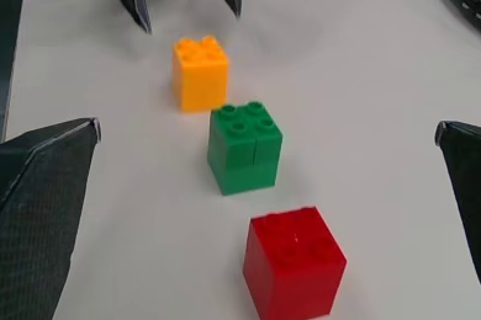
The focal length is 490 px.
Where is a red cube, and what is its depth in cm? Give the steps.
Location: (292, 268)
Endpoints: (280, 212), (308, 317)
Size in the image = √((308 - 280)² + (317 - 212)²) = 109 px
Real size ≈ 4.5 cm
Distance = focal length · real size / size in the image = 490 · 4.5 / 109 = 20.2 cm
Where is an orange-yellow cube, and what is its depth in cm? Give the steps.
Location: (200, 62)
Endpoints: (201, 40), (201, 111)
Size in the image = 111 - 40 = 71 px
Real size ≈ 4.7 cm
Distance = focal length · real size / size in the image = 490 · 4.7 / 71 = 32.4 cm
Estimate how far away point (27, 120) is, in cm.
29.9
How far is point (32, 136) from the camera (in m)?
0.08
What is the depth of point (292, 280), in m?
0.18
